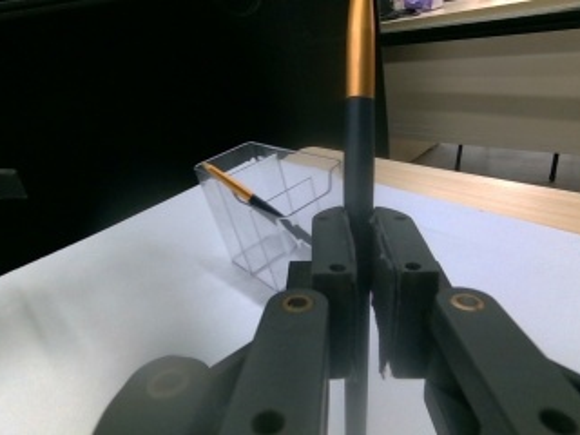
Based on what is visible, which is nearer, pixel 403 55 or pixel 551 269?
pixel 551 269

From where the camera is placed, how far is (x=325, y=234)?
0.266 feet

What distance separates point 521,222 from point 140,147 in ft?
2.626

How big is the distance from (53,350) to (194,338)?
127mm

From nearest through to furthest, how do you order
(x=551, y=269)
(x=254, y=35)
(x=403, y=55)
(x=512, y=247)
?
(x=551, y=269), (x=512, y=247), (x=254, y=35), (x=403, y=55)

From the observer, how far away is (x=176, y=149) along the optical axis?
0.963 meters

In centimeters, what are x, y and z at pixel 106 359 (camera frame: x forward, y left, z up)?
(30.9, 13.8, -10.7)

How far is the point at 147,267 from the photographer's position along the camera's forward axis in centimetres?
41.8

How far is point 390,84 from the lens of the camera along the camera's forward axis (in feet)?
5.181

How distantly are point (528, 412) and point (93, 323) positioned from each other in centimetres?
37.7

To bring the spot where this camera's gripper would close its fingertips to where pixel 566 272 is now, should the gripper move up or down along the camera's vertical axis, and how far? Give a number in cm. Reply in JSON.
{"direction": "down", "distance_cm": 3.2}

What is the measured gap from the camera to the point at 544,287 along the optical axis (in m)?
0.252

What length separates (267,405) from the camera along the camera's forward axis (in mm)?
46

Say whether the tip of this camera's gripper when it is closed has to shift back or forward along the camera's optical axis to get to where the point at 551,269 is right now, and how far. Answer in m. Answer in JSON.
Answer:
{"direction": "forward", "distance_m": 0.153}

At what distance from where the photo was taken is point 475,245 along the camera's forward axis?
30.9cm

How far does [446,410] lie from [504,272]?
24.6 centimetres

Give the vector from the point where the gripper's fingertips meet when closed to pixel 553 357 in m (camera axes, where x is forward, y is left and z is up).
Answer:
(0.096, -0.129, -0.072)

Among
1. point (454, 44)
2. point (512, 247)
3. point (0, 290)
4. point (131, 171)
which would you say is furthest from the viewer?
point (454, 44)

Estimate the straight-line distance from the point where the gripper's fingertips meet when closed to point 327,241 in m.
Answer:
0.036

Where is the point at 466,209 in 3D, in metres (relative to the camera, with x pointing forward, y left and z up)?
(0.358, -0.167, 0.008)

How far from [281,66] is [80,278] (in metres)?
0.903

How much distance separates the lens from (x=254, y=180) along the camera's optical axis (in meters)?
0.342

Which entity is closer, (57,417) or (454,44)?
(57,417)

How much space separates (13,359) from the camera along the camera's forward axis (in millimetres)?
340

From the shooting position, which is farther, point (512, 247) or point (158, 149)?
point (158, 149)

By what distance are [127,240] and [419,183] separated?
0.358 m

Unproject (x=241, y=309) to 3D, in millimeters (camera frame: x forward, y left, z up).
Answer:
(320, 37, -73)
